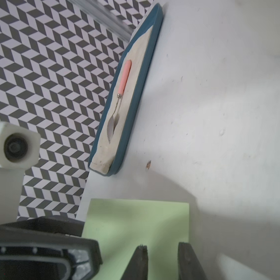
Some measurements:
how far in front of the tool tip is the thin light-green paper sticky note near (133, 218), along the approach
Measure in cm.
2.5 cm
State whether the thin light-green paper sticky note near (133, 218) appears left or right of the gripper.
left
